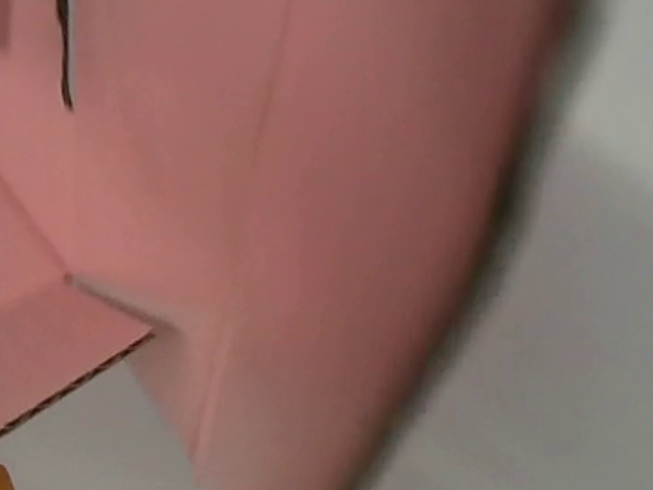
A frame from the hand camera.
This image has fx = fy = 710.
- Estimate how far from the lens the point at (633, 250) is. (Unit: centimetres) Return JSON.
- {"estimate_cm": 29.6}
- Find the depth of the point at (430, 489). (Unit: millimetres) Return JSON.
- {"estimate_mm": 243}
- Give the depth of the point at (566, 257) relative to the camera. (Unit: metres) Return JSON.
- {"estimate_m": 0.291}
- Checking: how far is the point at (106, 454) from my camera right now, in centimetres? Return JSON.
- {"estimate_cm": 23.7}
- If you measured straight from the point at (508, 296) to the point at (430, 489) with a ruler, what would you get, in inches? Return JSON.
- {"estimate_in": 3.2}
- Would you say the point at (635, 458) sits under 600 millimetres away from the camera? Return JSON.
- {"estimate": true}
